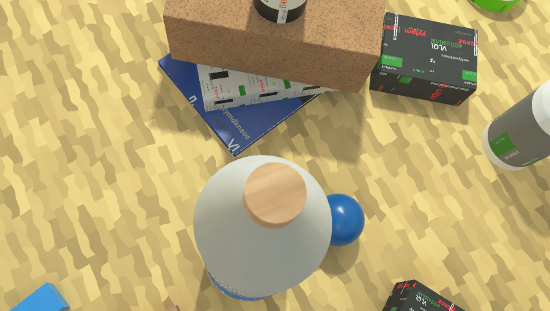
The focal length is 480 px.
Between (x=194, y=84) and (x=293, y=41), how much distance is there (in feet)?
0.500

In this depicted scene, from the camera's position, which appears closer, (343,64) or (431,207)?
(343,64)

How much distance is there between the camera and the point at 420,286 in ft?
1.566

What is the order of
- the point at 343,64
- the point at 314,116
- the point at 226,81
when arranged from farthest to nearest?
1. the point at 314,116
2. the point at 226,81
3. the point at 343,64

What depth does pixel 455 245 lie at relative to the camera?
0.553m

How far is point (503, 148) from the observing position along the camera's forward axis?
0.558m

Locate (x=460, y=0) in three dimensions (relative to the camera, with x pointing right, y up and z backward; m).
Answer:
(0.252, 0.211, -0.660)

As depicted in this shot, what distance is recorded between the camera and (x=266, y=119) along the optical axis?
0.566m

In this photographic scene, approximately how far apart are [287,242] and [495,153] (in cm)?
40.7

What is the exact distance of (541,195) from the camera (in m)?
0.582

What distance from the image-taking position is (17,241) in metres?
0.509

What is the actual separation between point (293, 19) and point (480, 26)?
318 millimetres

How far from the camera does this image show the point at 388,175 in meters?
0.571

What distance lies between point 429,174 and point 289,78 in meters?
0.202

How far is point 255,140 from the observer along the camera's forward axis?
1.862 ft

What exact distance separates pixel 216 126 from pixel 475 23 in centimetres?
37.6

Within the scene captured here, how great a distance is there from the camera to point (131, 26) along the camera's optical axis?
59.9 centimetres

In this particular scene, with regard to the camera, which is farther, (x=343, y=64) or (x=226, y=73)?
(x=226, y=73)

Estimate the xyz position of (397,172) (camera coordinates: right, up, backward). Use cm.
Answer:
(14.5, -2.0, -57.4)

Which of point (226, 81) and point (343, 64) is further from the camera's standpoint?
point (226, 81)

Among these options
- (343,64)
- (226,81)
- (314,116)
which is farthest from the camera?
(314,116)

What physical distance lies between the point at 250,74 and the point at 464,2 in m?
0.326

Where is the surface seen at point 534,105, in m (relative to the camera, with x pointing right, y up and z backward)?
(0.265, 0.051, -0.495)
